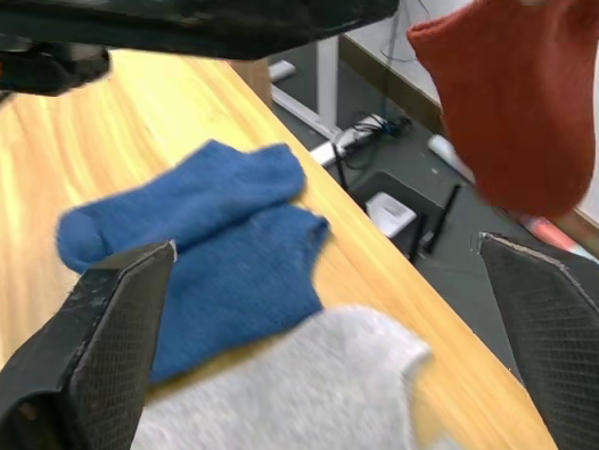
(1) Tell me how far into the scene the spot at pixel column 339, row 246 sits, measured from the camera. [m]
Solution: 0.304 meters
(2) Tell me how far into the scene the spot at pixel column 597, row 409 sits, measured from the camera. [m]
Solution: 0.067 meters
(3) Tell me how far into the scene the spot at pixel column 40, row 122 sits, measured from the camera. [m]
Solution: 0.420 meters
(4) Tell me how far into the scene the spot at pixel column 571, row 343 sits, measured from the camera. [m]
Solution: 0.073 meters
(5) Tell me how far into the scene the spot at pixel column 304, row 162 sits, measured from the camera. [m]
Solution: 0.360 meters
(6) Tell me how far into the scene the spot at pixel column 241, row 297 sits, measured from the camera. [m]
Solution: 0.275 meters
